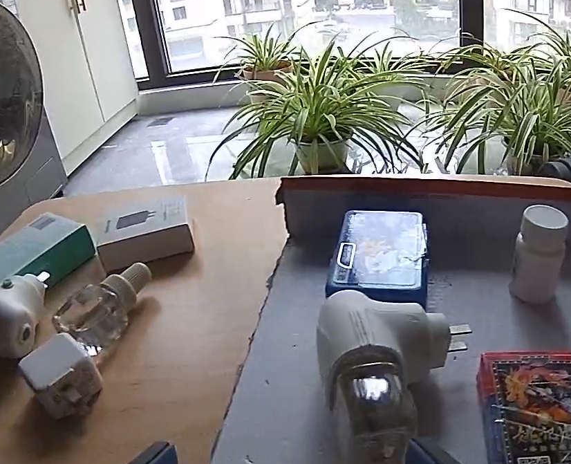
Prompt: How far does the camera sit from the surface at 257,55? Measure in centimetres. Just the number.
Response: 160.6

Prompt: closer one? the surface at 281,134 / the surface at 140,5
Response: surface at 281,134

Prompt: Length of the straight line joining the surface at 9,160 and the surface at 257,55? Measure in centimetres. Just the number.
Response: 83.4

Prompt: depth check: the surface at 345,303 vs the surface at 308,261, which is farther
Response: surface at 308,261

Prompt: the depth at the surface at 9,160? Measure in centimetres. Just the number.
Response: 115.0

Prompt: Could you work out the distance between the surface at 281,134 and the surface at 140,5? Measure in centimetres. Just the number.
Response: 107.1

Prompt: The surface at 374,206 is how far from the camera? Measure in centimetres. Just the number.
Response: 36.5

